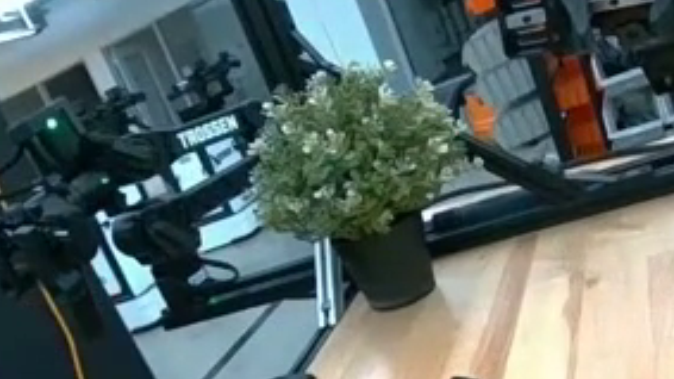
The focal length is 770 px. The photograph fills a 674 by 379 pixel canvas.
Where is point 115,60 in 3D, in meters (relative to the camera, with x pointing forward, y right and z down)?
(4.746, -1.360, -0.778)

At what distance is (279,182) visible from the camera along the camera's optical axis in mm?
644

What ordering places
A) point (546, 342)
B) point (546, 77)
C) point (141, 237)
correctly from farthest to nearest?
point (546, 77) > point (141, 237) > point (546, 342)

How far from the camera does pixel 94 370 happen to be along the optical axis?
2700 mm

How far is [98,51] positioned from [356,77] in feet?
14.352

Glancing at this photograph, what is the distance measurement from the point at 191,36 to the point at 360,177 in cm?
443.1

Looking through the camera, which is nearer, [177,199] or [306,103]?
[306,103]

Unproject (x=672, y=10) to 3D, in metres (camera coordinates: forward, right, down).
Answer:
(0.544, 0.222, -0.117)

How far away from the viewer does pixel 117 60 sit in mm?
4753

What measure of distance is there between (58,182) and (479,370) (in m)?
0.525

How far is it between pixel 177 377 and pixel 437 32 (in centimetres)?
276.4

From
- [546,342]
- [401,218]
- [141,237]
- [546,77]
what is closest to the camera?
[546,342]

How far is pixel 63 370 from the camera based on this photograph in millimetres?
2572

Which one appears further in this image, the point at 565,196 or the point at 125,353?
the point at 125,353

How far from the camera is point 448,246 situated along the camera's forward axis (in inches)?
31.10

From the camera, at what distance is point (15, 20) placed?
14.873 ft

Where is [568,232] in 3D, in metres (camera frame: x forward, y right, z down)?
(0.718, 0.209, 0.041)

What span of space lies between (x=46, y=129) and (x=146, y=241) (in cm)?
16.3

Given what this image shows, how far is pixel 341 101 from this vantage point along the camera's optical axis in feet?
2.121

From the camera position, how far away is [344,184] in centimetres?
62.1

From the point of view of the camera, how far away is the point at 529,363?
1.682ft

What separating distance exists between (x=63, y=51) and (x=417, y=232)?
440.7 centimetres

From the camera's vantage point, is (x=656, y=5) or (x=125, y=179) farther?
(x=125, y=179)
